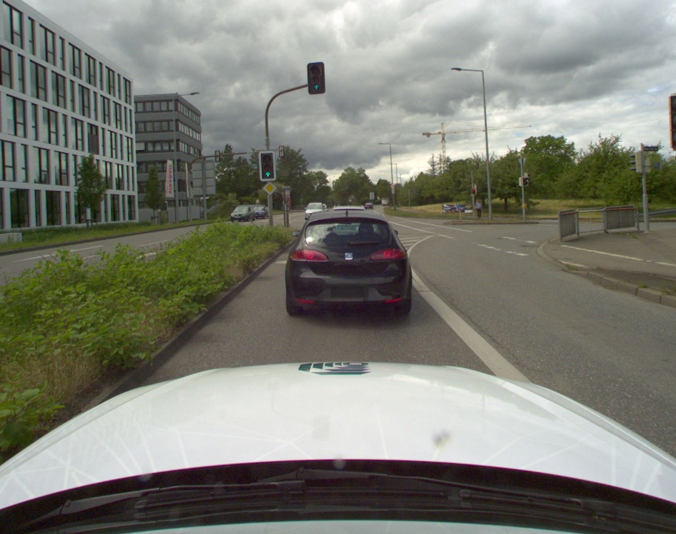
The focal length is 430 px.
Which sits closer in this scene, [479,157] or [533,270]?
[533,270]

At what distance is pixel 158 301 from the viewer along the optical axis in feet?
17.8

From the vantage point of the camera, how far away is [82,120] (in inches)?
1565

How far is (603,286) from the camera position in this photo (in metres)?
7.69

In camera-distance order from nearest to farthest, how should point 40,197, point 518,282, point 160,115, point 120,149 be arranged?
point 518,282
point 40,197
point 120,149
point 160,115

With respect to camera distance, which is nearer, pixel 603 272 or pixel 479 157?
pixel 603 272

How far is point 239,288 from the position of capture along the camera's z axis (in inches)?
303

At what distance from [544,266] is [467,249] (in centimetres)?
403

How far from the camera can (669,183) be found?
38.8 m

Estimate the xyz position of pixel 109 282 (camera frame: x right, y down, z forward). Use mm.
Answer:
(-3252, 196, 6122)

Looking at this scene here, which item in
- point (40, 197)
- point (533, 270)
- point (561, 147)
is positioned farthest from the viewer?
point (561, 147)

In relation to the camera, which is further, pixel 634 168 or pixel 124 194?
pixel 124 194

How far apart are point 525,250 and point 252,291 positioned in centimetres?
929

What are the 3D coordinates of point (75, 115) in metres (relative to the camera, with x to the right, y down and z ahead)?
(-25.09, -14.19, 38.49)

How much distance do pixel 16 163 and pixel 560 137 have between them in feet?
209

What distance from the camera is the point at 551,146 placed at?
59.0 m

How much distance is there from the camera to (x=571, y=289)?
7.58 meters

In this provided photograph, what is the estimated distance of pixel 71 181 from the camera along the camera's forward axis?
3833 cm

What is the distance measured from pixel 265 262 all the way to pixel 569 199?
5923 centimetres

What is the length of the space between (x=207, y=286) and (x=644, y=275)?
7.58m

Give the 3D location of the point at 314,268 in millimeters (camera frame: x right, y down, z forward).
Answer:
(-292, 5, 5437)

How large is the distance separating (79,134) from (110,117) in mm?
6769

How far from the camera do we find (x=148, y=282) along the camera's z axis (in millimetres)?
5737
